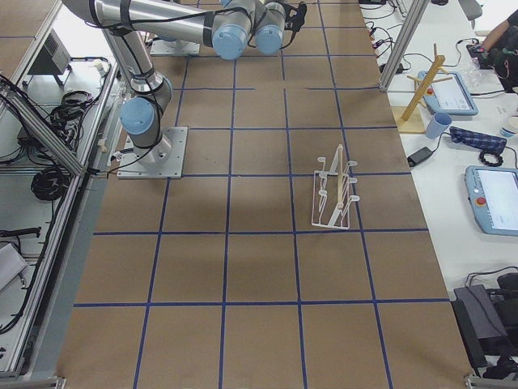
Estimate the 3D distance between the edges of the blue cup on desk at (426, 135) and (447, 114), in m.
0.121
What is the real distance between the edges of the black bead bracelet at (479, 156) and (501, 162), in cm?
8.9
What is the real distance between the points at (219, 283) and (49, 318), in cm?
133.2
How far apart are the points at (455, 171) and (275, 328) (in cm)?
100.1
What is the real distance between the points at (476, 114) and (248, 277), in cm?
132.4
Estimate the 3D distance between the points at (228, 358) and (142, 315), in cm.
29.7
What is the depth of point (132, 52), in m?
0.943
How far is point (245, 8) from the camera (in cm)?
72.7
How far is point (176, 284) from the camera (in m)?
0.977
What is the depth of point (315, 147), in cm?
124.8
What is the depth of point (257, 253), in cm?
102.7
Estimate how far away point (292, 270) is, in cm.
99.7
